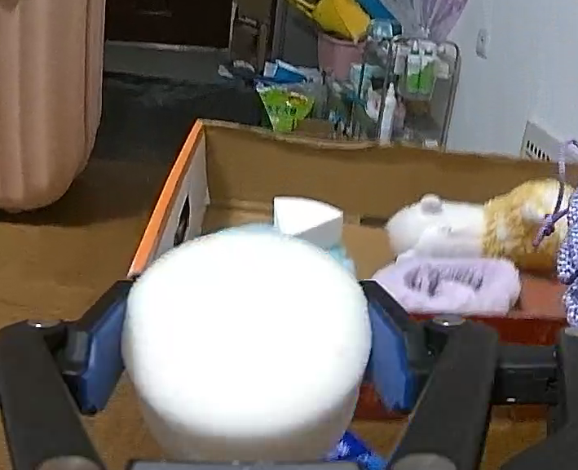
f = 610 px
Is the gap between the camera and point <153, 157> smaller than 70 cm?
No
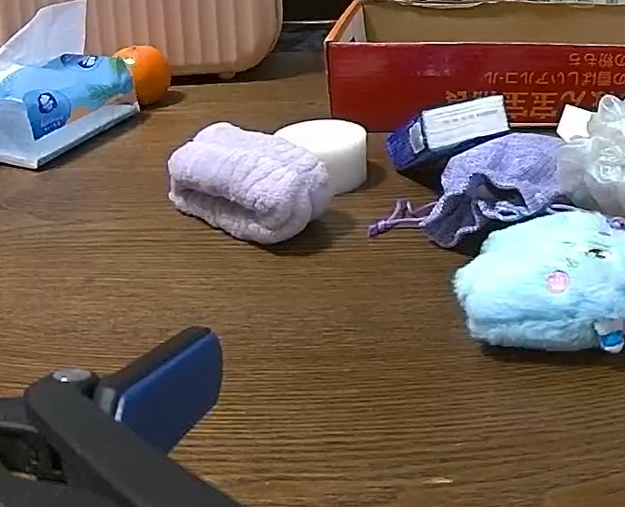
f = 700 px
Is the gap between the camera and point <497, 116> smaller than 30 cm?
No
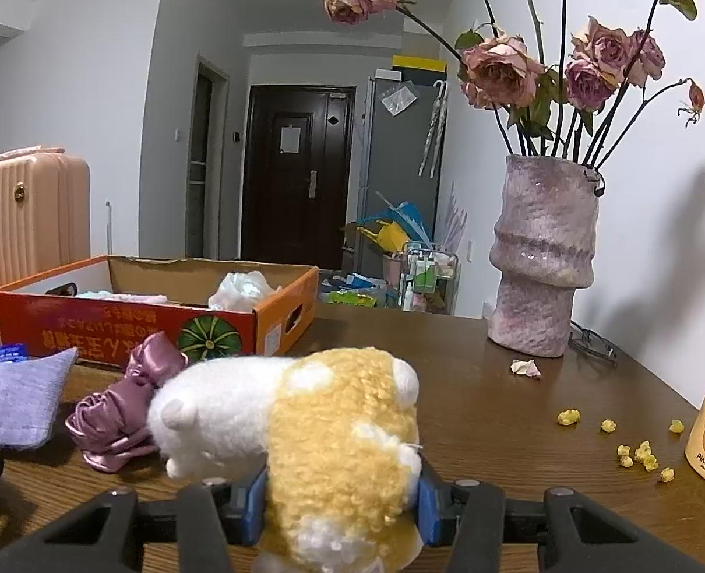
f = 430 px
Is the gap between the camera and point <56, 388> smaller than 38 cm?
Yes
